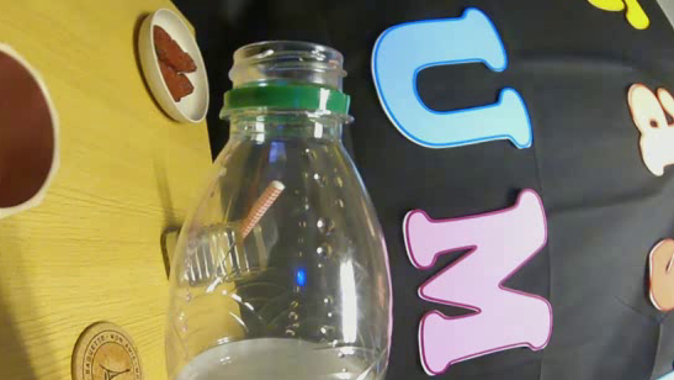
Along the camera's viewing axis, the point at (x=420, y=93) is 733 mm out.
Going straight from the point at (x=291, y=342) to the point at (x=420, y=93) covers 712 mm.
The depth of the point at (x=370, y=181) is 714 mm.
In camera coordinates, the point at (x=324, y=31) has a depth of 752 mm.
The direct distance between the point at (x=616, y=190) and the point at (x=370, y=181) works out to 550 mm.
In camera coordinates, the point at (x=291, y=342) has a depth of 88 mm.
In camera coordinates, the point at (x=616, y=190) has a depth of 724 mm.
Looking at the point at (x=371, y=265) and the point at (x=534, y=357), what sits nearer the lens is the point at (x=371, y=265).
